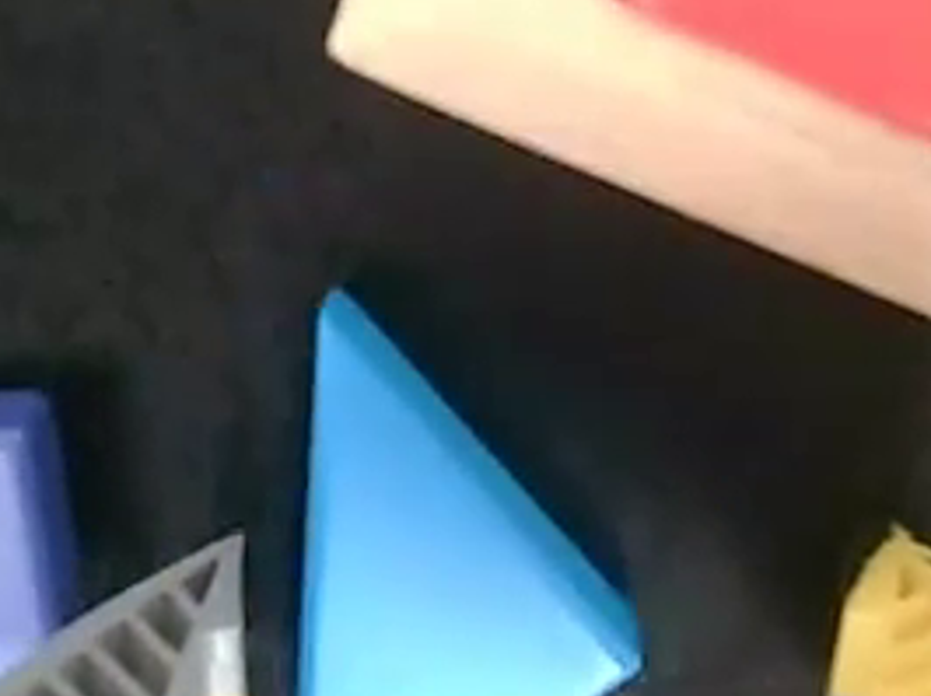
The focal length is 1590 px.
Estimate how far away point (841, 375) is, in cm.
11.4
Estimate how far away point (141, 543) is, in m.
0.122
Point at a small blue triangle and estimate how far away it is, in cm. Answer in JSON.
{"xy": [435, 571], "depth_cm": 11.6}
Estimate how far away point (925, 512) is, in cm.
11.8
